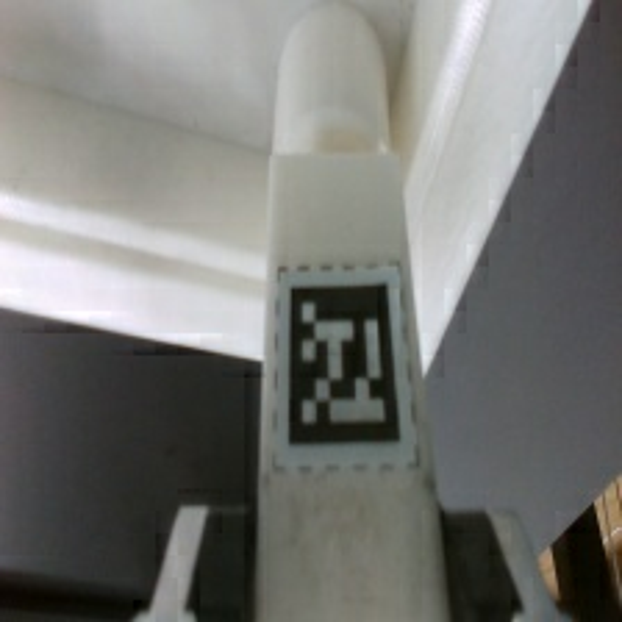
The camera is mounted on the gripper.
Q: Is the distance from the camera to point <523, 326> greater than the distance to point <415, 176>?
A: Yep
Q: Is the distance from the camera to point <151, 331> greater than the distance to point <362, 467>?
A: Yep
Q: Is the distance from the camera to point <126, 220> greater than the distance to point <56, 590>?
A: Nope
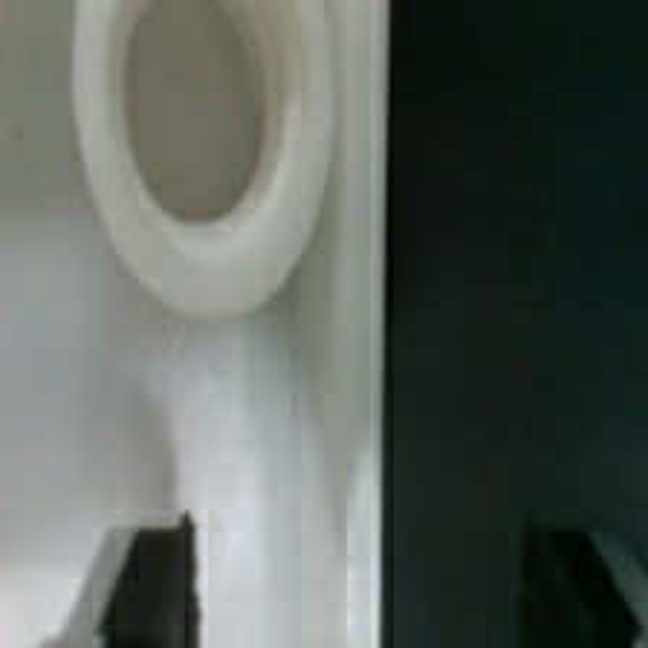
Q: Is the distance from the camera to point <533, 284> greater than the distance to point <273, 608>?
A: Yep
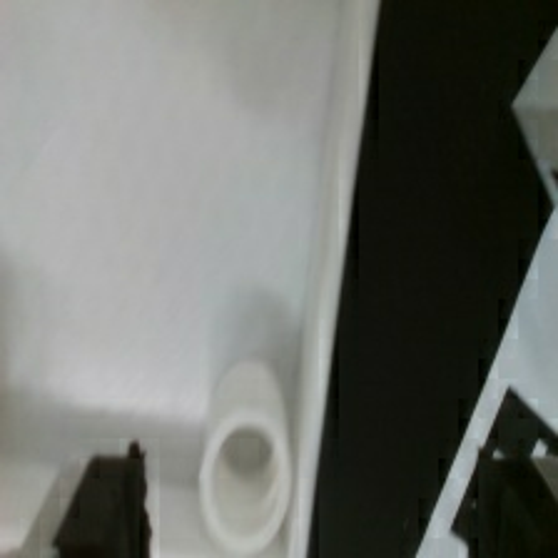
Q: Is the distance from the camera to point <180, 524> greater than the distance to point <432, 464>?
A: Nope
